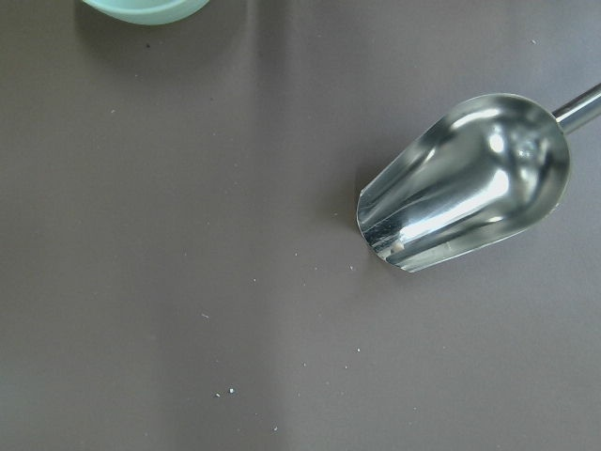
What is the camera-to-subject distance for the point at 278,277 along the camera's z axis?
336mm

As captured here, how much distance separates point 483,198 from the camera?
31.0 centimetres

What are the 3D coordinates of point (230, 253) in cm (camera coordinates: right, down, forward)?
(-5.5, 2.3, 33.6)

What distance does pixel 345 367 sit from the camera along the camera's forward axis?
1.096 ft

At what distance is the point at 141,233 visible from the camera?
0.34m

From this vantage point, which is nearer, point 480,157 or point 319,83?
point 480,157

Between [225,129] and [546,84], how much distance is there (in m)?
0.25

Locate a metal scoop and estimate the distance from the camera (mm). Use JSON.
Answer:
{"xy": [465, 183], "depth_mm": 310}

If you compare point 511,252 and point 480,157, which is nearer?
point 480,157

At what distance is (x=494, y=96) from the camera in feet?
0.98

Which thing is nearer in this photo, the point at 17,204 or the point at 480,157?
the point at 480,157

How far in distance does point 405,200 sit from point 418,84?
0.310 feet

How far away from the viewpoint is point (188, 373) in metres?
0.34

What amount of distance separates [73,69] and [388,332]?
31.9cm

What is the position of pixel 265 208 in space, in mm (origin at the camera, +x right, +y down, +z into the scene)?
(-28, -12, 337)

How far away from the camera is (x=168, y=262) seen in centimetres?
33.7

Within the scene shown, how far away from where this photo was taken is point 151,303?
0.34 m

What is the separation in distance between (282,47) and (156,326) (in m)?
0.24
